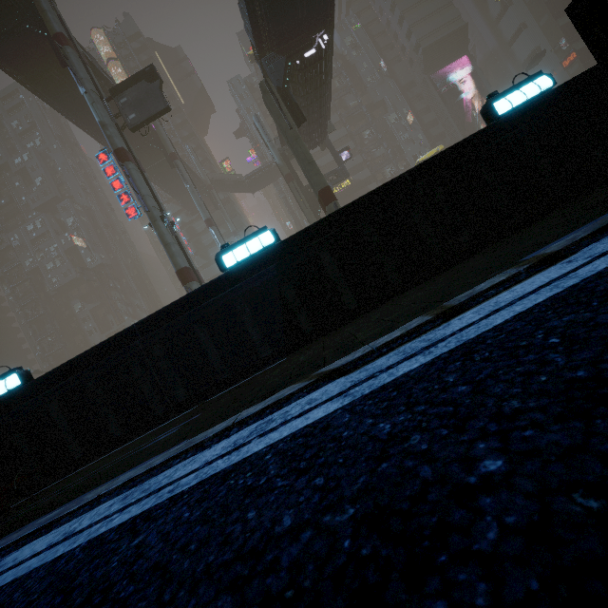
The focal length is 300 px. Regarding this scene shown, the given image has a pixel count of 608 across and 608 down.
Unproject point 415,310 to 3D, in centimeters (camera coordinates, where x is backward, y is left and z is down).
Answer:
(-316, -116, 6)

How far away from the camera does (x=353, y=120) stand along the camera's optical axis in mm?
61469

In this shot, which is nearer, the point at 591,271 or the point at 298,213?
the point at 591,271

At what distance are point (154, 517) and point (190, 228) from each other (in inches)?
2563

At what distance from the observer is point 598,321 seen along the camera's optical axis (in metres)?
1.01

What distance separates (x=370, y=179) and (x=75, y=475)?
6027 cm

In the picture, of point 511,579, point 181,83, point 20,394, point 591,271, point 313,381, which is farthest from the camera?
point 181,83

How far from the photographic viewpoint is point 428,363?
4.79ft

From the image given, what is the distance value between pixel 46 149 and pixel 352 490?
91.8 meters

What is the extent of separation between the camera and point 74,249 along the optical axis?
63125 millimetres

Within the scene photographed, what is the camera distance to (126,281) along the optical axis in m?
63.9

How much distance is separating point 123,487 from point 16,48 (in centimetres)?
3596

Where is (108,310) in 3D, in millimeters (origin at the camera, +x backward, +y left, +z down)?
(-65625, 42144, 1333)

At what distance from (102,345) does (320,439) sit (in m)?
6.28

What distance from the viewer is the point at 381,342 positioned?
2381mm

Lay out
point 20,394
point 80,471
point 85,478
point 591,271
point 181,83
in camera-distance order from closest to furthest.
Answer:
point 591,271 < point 85,478 < point 80,471 < point 20,394 < point 181,83

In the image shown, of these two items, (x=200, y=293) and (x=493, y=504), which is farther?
(x=200, y=293)

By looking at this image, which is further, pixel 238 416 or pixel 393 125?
pixel 393 125

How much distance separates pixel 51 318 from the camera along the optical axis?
63.3 meters

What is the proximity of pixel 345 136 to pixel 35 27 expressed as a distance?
46287 millimetres

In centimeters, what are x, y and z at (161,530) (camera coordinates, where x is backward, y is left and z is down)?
(-122, 57, 91)

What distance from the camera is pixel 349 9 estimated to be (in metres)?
63.9

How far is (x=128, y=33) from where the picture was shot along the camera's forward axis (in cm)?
6206
